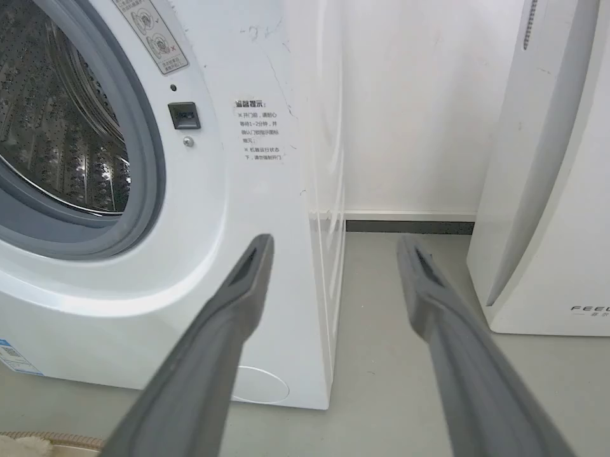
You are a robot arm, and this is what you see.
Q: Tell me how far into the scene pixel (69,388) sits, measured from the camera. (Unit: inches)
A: Roughly 23.9in.
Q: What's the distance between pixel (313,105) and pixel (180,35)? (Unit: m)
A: Roughly 0.120m.
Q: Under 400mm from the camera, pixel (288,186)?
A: Yes.
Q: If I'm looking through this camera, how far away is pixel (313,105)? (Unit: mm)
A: Roughly 295mm.
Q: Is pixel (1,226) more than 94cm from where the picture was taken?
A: No.
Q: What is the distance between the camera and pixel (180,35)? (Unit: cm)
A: Roughly 23.0cm.
